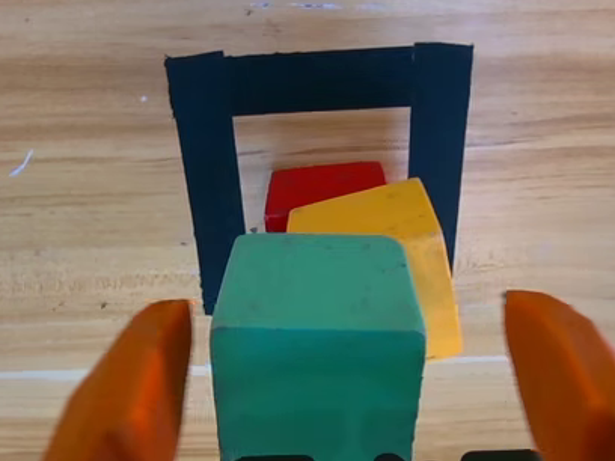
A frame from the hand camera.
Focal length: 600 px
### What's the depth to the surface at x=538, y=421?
115 millimetres

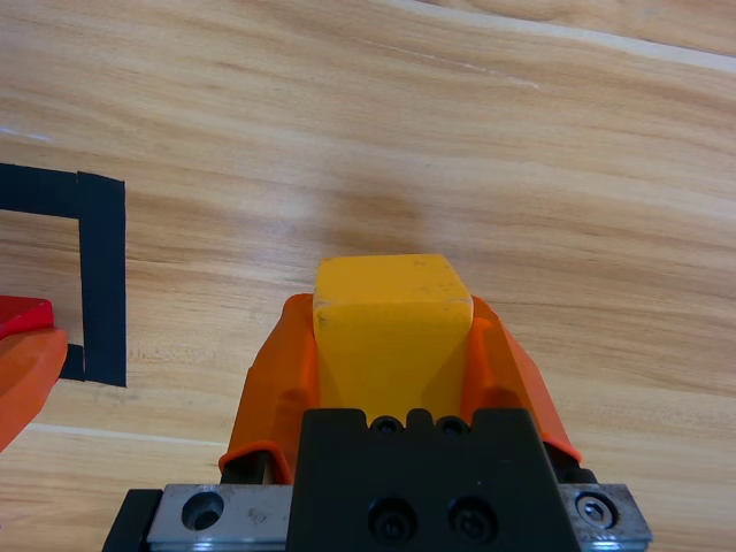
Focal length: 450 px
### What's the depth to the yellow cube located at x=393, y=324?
118 millimetres

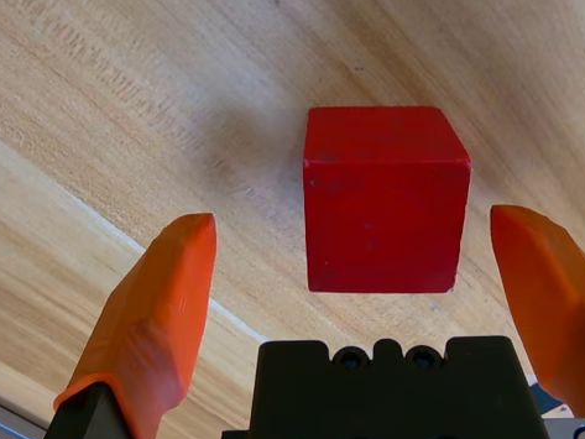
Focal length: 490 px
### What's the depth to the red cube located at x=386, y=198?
116 millimetres

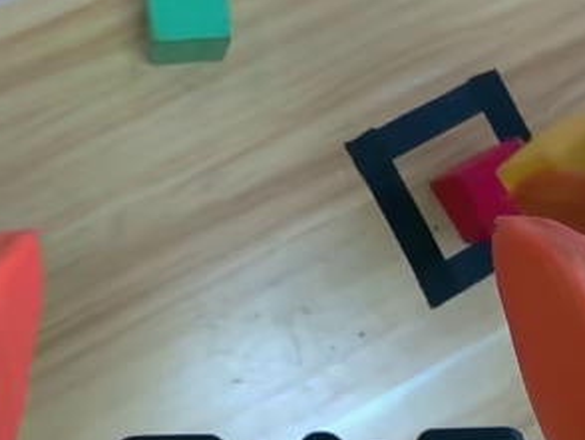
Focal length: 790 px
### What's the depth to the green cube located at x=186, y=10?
387 millimetres

